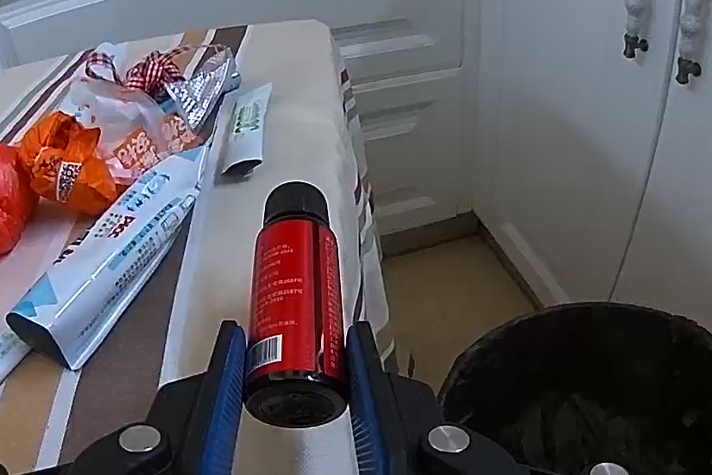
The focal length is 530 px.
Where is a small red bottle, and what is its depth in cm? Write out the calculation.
Position in the image: (296, 288)
Endpoints: (250, 303), (342, 307)
Size in pixels = √((342 - 250)² + (307 - 303)²) = 92 px
Actual size ≈ 2.2 cm
Distance from the camera = focal length · actual size / size in pixels = 530 · 2.2 / 92 = 12.7 cm
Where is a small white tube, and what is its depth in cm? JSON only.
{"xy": [248, 129], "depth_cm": 26.9}
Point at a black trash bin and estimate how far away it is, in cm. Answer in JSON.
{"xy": [625, 410], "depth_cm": 36.9}
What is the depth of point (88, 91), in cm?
26.0
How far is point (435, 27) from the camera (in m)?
0.79
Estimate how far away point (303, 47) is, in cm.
40.8
